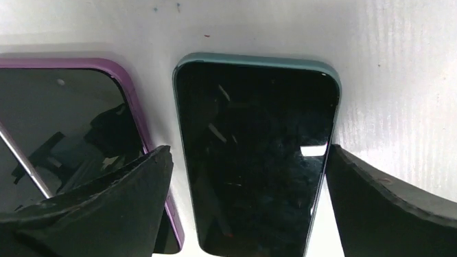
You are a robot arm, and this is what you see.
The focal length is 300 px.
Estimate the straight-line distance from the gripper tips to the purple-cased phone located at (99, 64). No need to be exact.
0.08 meters.
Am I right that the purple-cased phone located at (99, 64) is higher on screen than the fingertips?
Yes.
